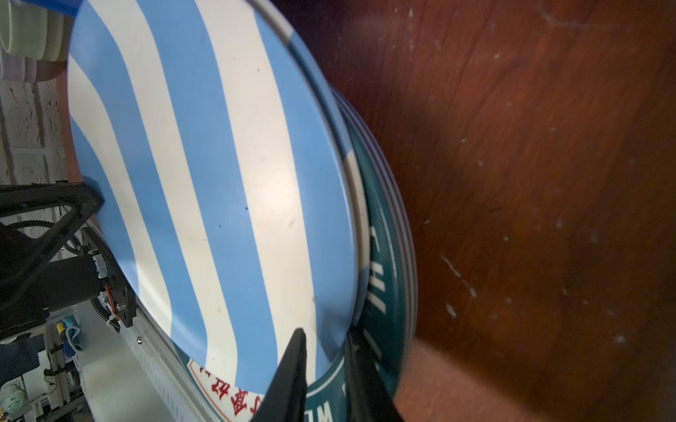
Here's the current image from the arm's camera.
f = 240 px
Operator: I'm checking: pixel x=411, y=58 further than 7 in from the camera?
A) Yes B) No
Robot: B
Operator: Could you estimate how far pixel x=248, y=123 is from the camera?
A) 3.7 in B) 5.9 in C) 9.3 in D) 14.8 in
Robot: A
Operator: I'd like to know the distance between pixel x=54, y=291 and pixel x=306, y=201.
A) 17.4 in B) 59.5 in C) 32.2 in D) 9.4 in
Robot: A
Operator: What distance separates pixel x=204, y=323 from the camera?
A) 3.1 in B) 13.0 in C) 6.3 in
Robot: C
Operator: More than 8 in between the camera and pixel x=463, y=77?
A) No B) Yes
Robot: A
